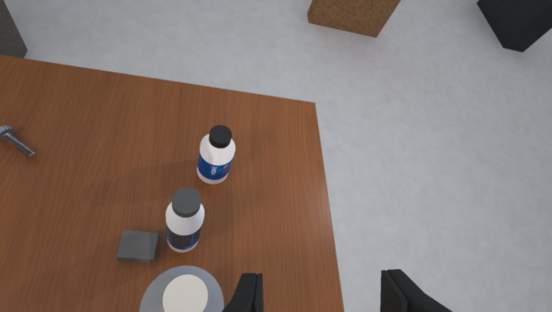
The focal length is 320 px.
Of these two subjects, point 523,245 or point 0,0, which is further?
point 523,245

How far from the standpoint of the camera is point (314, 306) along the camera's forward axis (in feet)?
1.47

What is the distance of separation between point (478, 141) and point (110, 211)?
2160 mm

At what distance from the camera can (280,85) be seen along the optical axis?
1.76 metres

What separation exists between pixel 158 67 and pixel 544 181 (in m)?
2.36

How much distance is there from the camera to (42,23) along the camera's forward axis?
1.54 m

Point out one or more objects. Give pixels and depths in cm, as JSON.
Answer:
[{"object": "block", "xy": [138, 246], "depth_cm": 40.5}, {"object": "bolt", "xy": [10, 137], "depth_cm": 43.6}, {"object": "bottle", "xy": [184, 220], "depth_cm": 34.5}]

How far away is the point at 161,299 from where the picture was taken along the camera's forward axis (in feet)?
0.79

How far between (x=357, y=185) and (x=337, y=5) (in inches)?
47.30

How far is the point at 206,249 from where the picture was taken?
17.59 inches

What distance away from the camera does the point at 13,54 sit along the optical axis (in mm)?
1383

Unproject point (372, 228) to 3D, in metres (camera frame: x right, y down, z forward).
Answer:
(0.444, 0.334, 1.459)

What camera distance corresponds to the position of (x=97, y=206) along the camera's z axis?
437 millimetres

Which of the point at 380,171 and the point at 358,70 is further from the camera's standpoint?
the point at 358,70

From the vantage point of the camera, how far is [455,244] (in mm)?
1539

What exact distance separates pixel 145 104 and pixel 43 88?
15.2 centimetres

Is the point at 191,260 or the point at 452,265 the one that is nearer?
the point at 191,260

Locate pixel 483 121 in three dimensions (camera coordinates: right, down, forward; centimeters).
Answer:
(138.1, -23.1, 210.7)
